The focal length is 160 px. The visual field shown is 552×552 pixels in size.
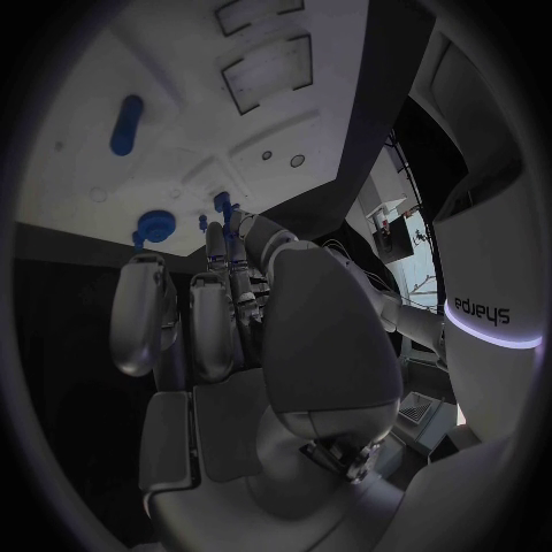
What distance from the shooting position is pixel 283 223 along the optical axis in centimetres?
41.8

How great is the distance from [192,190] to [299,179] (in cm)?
17.3

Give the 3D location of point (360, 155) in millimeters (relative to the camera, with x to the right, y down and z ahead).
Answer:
(168, -182, 233)

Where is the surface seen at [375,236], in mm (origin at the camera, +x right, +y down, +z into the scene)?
(1302, -396, 1675)

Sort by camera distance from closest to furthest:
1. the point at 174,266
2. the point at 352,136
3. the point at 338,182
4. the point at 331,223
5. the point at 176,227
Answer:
the point at 352,136
the point at 176,227
the point at 338,182
the point at 174,266
the point at 331,223

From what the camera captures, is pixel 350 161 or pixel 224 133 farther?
pixel 350 161

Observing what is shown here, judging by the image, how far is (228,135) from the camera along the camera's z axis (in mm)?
135

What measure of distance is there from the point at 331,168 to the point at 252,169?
0.156 meters

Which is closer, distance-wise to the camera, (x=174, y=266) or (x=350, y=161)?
(x=350, y=161)

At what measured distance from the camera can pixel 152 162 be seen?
0.114 metres

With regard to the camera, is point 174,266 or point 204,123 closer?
point 204,123

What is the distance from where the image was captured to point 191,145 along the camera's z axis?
4.98 inches

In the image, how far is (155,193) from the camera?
15.4 cm

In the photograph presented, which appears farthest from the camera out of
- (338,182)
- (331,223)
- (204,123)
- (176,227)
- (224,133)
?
(331,223)

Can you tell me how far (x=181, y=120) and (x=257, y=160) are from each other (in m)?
0.101

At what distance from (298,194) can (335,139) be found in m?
0.131

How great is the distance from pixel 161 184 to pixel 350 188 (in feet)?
1.314

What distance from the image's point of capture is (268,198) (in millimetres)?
273

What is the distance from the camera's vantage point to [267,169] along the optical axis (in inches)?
7.86

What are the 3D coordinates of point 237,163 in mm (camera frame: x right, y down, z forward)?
(-42, -111, 170)

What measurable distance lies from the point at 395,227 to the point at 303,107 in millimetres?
1867

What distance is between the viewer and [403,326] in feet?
1.382

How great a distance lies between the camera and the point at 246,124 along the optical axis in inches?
5.19
